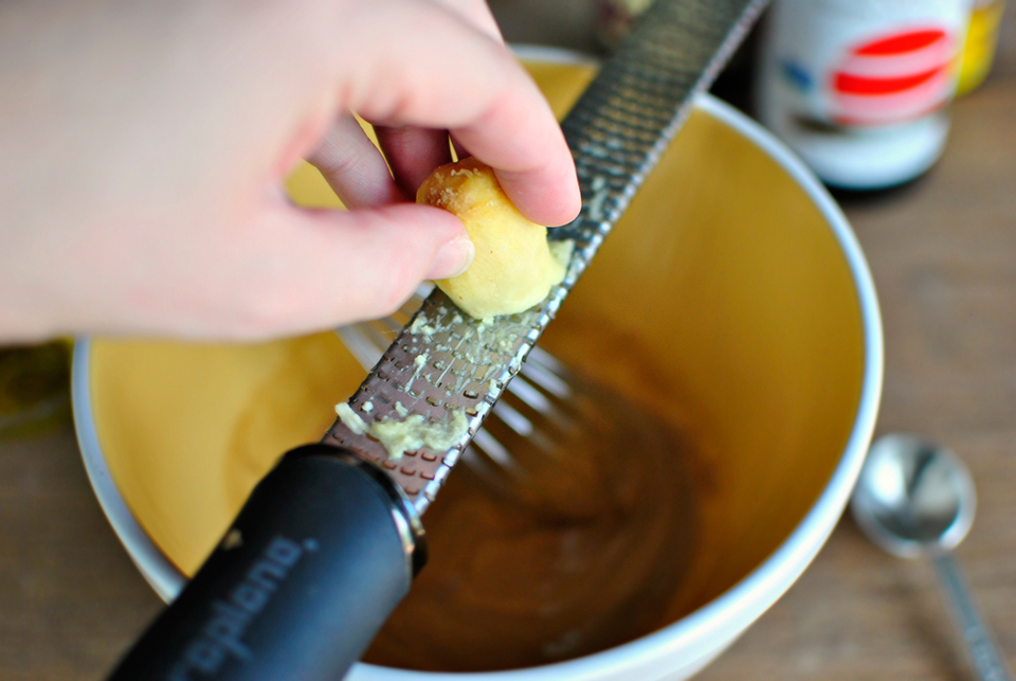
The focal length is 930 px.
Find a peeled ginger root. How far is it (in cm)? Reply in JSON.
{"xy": [496, 243], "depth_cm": 20.8}
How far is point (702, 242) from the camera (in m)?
0.303
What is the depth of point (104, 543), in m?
0.274
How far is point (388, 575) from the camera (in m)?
0.166
